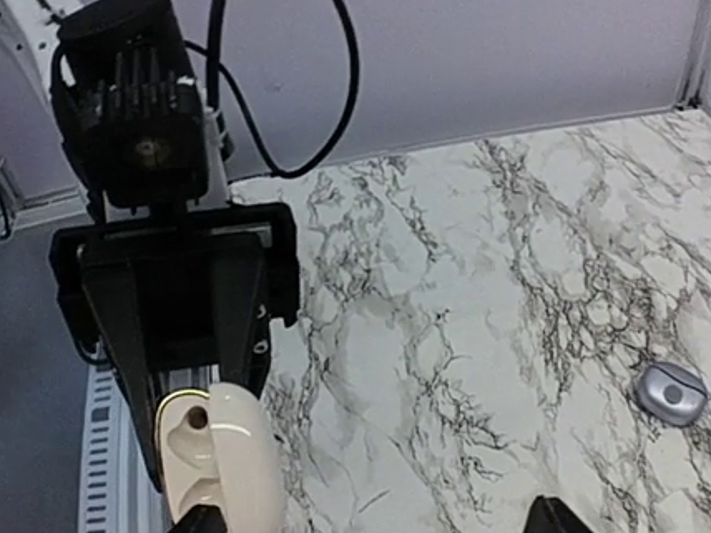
Checking the point at 374,233 against the point at 271,459, the one with less depth is the point at 271,459.
The distance between the lens and the point at 301,372 is 0.50 metres.
Of the point at 206,4 and the point at 180,435, the camera is closer to the point at 180,435.
The point at 585,432 has a depth from the camera of 0.43 metres.
The depth of the point at 336,515 is 0.41 metres.
